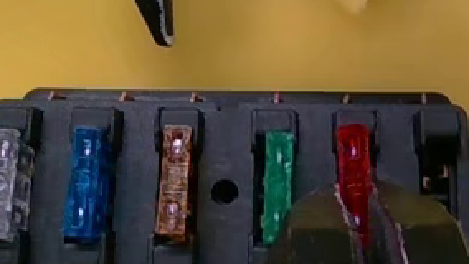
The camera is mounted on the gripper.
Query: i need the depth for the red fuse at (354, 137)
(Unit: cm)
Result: Close to 11.4 cm.
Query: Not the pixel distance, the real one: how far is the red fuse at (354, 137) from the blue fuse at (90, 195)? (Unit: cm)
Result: Roughly 5.0 cm in a straight line.
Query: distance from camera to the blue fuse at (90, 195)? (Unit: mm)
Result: The depth is 120 mm.
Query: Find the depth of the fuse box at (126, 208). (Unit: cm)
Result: 12.5 cm from the camera.
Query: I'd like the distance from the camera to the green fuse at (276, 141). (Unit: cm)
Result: About 12.3 cm from the camera.
